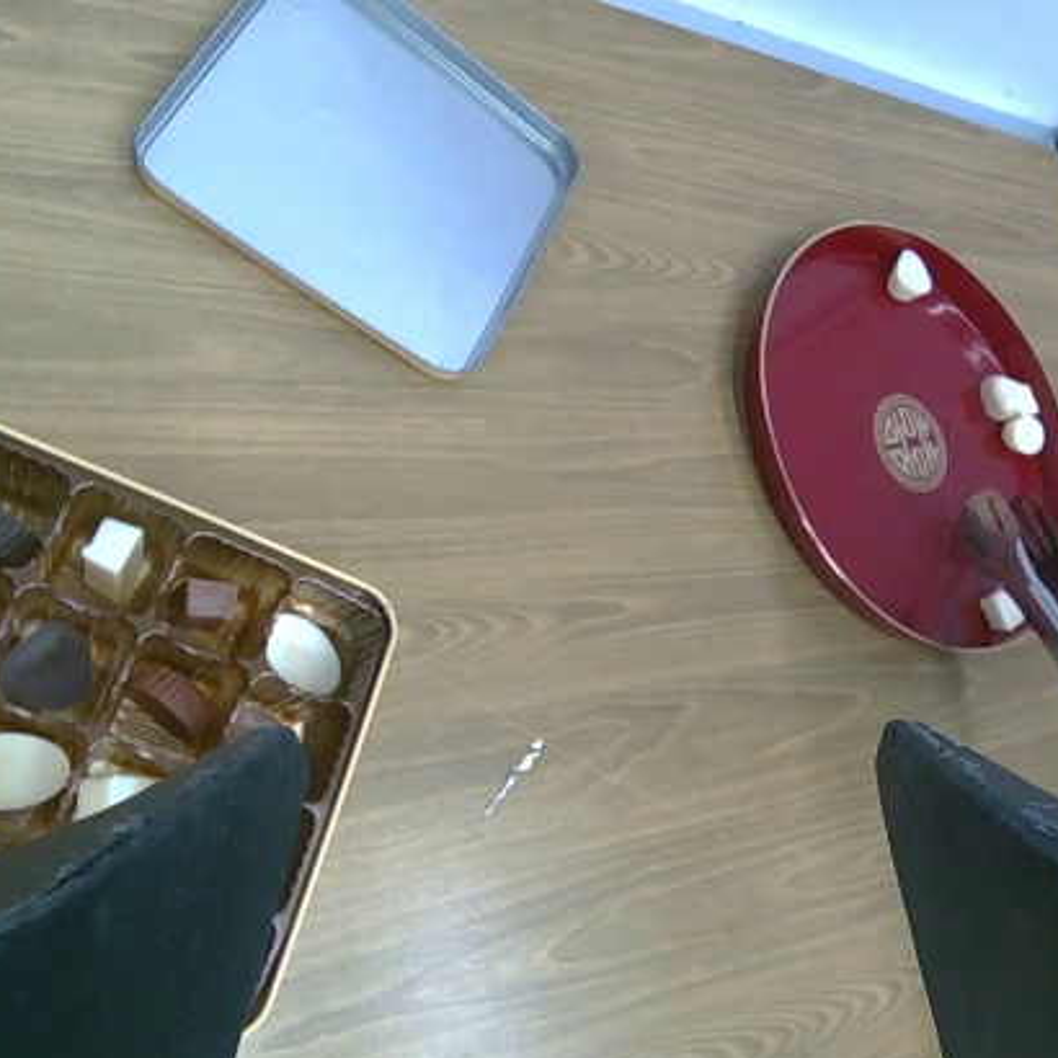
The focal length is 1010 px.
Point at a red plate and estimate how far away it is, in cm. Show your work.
Location: (873, 432)
Opposite edges: (816, 237), (1004, 645)
Size in the image = √((1004 - 816)² + (645 - 237)²) = 449 px
True size ≈ 30.2 cm
Distance from the camera = focal length · true size / size in the image = 1010 · 30.2 / 449 = 67.9 cm
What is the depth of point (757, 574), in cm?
60.2
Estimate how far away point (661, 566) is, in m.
0.566
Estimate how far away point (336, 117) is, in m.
0.519
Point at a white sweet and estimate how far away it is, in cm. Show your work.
Location: (6, 772)
Opposite edges: (7, 734), (7, 811)
Size in the image = 811 - 734 = 77 px
True size ≈ 2.8 cm
Distance from the camera = focal length · true size / size in the image = 1010 · 2.8 / 77 = 36.7 cm
